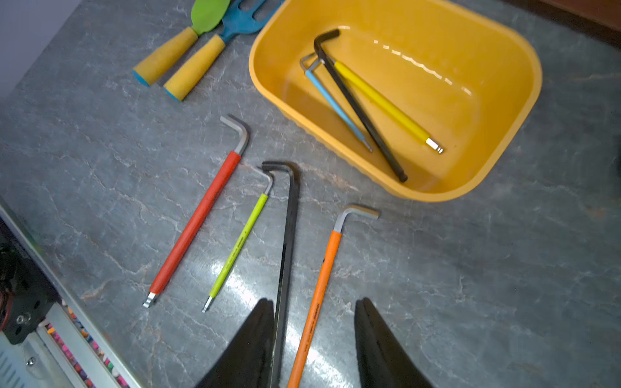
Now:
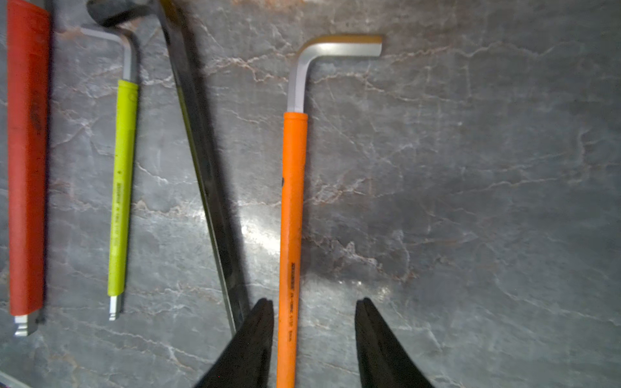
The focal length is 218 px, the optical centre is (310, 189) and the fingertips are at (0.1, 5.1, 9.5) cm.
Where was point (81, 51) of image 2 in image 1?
[247, 174]
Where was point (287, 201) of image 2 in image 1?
[324, 268]
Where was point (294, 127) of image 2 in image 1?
[335, 237]
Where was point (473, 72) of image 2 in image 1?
[415, 237]
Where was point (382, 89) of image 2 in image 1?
[376, 232]
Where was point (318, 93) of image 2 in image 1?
[348, 225]
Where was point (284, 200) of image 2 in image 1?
[322, 268]
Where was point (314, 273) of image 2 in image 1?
[326, 315]
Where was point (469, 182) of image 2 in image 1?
[410, 287]
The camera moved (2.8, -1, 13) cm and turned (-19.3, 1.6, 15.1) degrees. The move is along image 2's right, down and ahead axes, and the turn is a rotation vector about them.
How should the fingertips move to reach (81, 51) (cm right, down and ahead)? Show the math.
Same point in image 1: (247, 174)
Lens distortion: small
Corrected for the turn = (247, 174) rotated by (19.3, -1.6, -15.1) degrees = (224, 116)
Disparity in x = 224 - 81 = 143 px
Pixels from centre = 224 - 310 = -86 px
Depth = (focal length * move right - pixels from centre * move ahead) / disparity = (218 * 2.8 - (-86) * 13) / 143 = (610.4 - (-1118)) / 143 = 1728.4 / 143 = 12.1 cm
Right of the camera ≈ -12.8 cm
Down from the camera ≈ -7.2 cm
Offset = (right, down, depth) - fingertips = (-12.8, -7.2, 12.1) - (0.1, 5.1, 9.5) = (-12.9, -12.3, 2.6) cm
Between the fingers? no
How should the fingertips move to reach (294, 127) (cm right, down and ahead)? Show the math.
Same point in image 1: (335, 237)
Lens distortion: small, but non-square pixels can throw off triangulation
Depth ≈ 10.1 cm
Right of the camera ≈ -0.8 cm
Down from the camera ≈ -2.7 cm
Offset = (right, down, depth) - fingertips = (-0.8, -2.7, 10.1) - (0.1, 5.1, 9.5) = (-0.9, -7.8, 0.6) cm
Between the fingers? no
